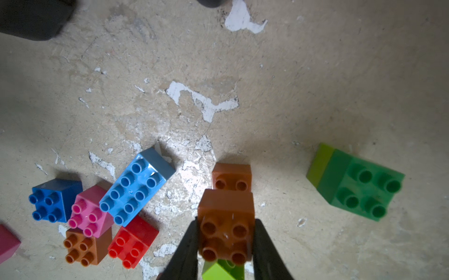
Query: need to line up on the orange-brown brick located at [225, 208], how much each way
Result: Right by 0.1 cm, up by 1.7 cm
